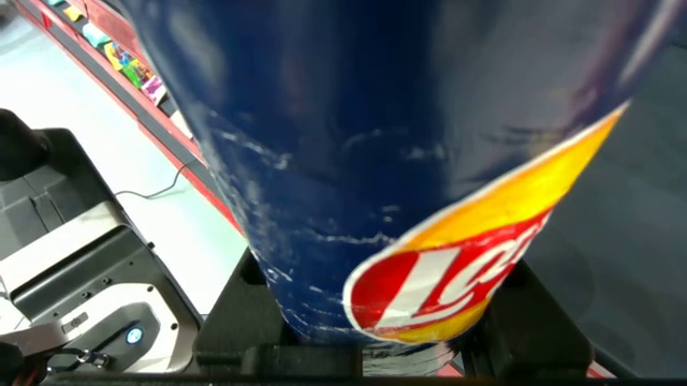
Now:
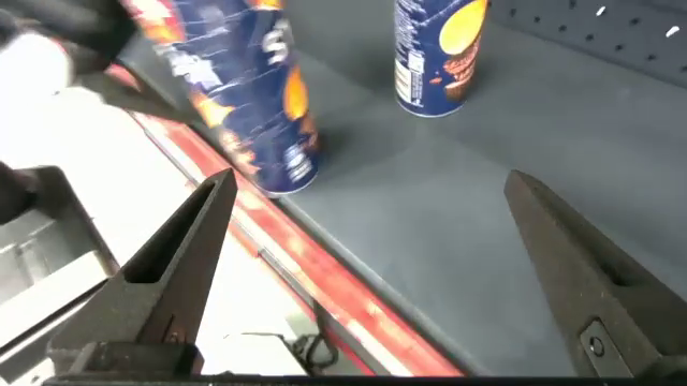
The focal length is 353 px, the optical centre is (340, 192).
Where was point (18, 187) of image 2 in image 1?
[34, 142]
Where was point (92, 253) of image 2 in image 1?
[104, 203]
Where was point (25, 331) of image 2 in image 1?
[47, 271]
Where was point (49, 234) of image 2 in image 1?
[62, 187]
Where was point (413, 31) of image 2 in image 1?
out of view
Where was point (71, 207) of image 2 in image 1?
[84, 165]
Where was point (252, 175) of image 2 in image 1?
hidden
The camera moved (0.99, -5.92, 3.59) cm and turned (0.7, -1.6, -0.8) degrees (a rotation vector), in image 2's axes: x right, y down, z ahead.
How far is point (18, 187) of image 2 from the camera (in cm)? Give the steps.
In image 1: (34, 142)
Lens distortion: small
Corrected for the turn = (34, 142) rotated by (-0.7, 1.6, 0.8) degrees = (52, 143)
Disparity in y = 143 - 187 = -44 px
Pixels from centre = 143 - 192 = -49 px
Depth = (focal length · move down - pixels from centre · move ahead) / disparity = (353 · (-5.92) - (-49) · 3.59) / (-44) = (-2089.76 - (-175.91)) / (-44) = -1913.85 / (-44) = 43.5 cm
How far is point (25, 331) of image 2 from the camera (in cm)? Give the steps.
In image 1: (47, 271)
Lens distortion: small
Corrected for the turn = (47, 271) rotated by (-0.7, 1.6, 0.8) degrees = (61, 270)
Disparity in y = 270 - 331 = -61 px
Pixels from centre = 270 - 192 = 78 px
Depth = (focal length · move down - pixels from centre · move ahead) / disparity = (353 · (-5.92) - 78 · 3.59) / (-61) = (-2089.76 - 280.02) / (-61) = -2369.78 / (-61) = 38.8 cm
